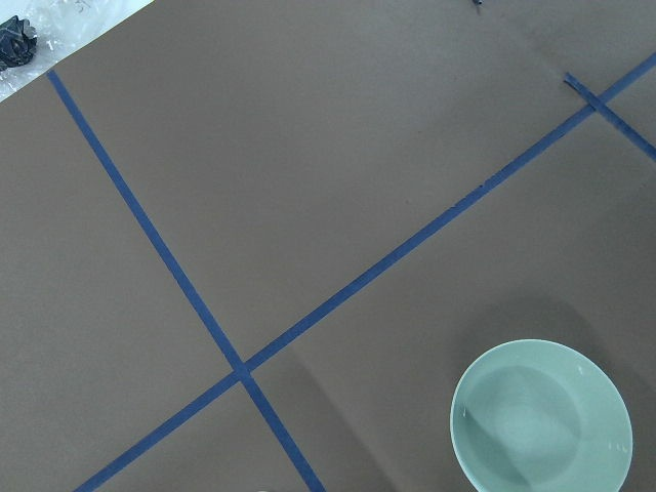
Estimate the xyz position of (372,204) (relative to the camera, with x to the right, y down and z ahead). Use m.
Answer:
(0.040, -0.040, 0.432)

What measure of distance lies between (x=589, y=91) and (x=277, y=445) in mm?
420

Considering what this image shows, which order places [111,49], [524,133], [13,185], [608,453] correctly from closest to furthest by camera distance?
[608,453], [524,133], [13,185], [111,49]

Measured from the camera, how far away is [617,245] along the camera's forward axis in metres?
0.398

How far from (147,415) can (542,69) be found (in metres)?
0.476

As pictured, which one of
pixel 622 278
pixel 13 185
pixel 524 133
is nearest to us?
pixel 622 278

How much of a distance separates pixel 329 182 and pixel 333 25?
179 mm

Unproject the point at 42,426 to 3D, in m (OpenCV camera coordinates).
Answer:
(-0.243, 0.151, 0.403)

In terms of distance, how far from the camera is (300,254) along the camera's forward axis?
1.394 feet

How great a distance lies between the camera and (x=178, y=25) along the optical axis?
20.33 inches

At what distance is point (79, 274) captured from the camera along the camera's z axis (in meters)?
0.441

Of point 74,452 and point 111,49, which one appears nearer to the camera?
point 74,452

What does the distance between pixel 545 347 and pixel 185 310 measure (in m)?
0.297

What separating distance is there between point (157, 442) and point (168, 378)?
0.166 feet

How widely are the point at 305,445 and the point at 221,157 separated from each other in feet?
0.894

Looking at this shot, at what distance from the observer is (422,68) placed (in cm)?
46.9

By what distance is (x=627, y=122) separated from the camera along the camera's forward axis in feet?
1.411

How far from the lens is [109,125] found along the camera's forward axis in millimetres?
487

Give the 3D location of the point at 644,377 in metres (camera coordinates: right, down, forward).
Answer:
(0.244, 0.100, 0.367)

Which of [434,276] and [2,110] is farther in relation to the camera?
[2,110]

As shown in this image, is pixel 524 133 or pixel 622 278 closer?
pixel 622 278

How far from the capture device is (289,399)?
0.389m

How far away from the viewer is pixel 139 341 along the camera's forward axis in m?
0.416
